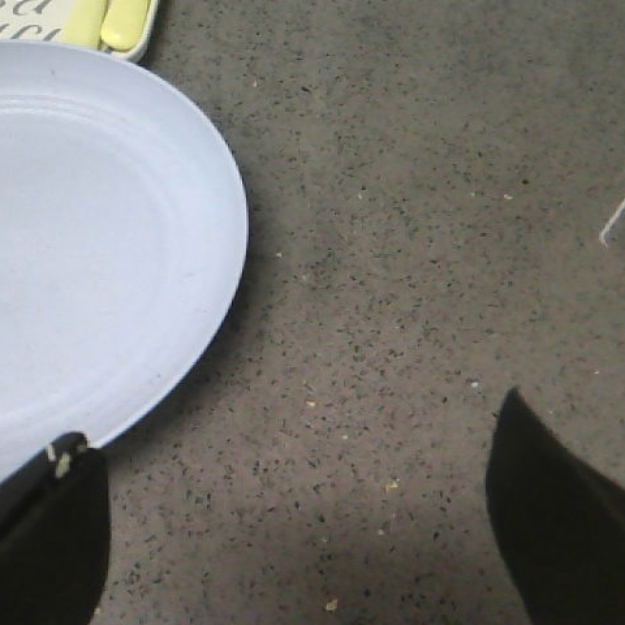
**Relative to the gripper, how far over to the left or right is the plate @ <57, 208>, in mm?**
For the plate @ <57, 208>: 108 millimeters left.

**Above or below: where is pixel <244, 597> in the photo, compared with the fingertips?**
In the photo, pixel <244, 597> is below the fingertips.

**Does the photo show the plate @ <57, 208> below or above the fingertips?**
The plate @ <57, 208> appears above the fingertips in the photo.

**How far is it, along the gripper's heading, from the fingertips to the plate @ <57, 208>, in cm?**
19.6 centimeters along the approach axis.

